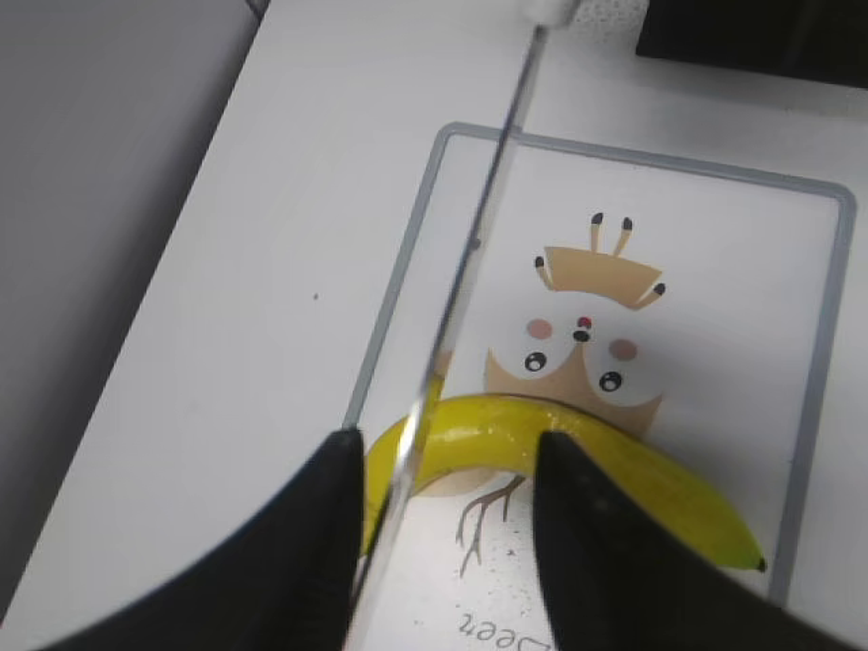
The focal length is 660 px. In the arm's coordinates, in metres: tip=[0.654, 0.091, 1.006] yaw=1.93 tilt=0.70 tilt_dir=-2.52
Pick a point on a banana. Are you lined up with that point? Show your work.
Banana: pixel (478, 430)
Going straight down, the gripper lands at: (540, 511)
Gap right in the image ≈ -0.023 m
Gap up in the image ≈ 0.034 m
Image right, in the arm's axes = (cos(yaw), sin(yaw)) = (cos(1.93), sin(1.93)) = (-0.352, 0.936)
Image up, in the arm's axes = (-sin(yaw), cos(yaw)) = (-0.936, -0.352)
Move = gap right * image right + gap up * image up = -0.023 * (-0.352, 0.936) + 0.034 * (-0.936, -0.352) = (-0.024, -0.033) m
Target = tip + move = (0.654, 0.091) + (-0.024, -0.033) = (0.630, 0.058) m
Length of the move = sqrt((-0.024)^2 + (-0.033)^2) = 0.041 m
Lined up (within 0.02 m)? 0.041 >= 0.02, so no
